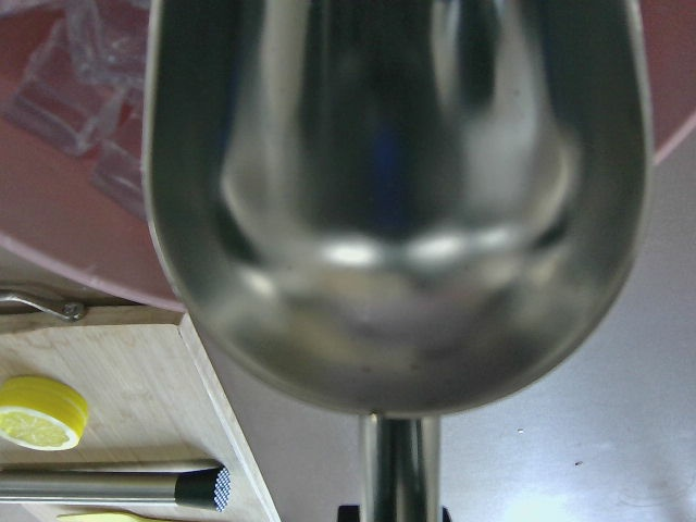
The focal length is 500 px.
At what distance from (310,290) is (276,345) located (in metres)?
0.01

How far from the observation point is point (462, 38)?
0.294 ft

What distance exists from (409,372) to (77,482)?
1.367 ft

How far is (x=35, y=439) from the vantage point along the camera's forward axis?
346 millimetres

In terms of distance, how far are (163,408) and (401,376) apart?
1.006ft

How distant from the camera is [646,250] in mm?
261

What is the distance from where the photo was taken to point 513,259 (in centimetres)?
9.2

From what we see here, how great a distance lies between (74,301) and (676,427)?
16.87 inches

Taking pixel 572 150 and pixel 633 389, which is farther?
pixel 633 389

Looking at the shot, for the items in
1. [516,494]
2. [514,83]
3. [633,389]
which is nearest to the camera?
[514,83]

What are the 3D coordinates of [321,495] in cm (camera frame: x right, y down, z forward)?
(-2.6, 22.2, 47.4)

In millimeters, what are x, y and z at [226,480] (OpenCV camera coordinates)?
(-99, 178, 404)

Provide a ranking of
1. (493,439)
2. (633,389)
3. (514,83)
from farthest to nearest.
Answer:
(493,439)
(633,389)
(514,83)

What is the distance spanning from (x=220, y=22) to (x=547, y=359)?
0.299 ft

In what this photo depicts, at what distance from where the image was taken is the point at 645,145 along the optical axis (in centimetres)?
9.8

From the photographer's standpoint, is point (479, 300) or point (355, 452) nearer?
point (479, 300)

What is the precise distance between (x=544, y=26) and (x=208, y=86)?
2.44 inches

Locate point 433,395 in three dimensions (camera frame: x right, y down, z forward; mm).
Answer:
(15, 25, 92)

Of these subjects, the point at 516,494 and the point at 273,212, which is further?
the point at 516,494

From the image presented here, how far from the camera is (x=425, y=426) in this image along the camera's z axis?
0.10 meters

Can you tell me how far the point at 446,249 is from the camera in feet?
0.30

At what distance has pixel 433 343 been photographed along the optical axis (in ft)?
0.29

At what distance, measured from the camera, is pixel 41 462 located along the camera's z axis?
1.351ft
